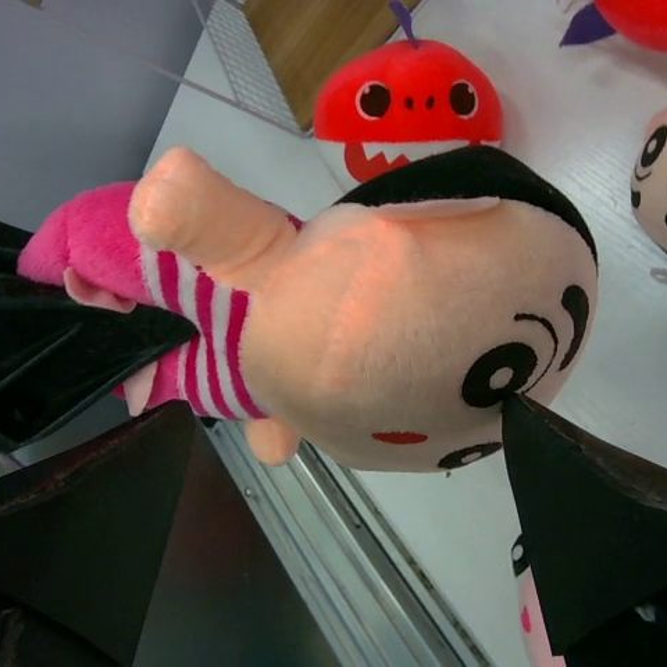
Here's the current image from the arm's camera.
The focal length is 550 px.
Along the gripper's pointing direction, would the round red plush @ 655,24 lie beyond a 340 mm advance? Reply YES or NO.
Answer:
NO
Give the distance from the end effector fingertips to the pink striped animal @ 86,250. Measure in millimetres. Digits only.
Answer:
88
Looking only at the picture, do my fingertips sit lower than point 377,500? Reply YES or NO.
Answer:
NO
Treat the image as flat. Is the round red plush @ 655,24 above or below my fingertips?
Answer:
above
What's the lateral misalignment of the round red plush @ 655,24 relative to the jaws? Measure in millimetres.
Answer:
right by 149
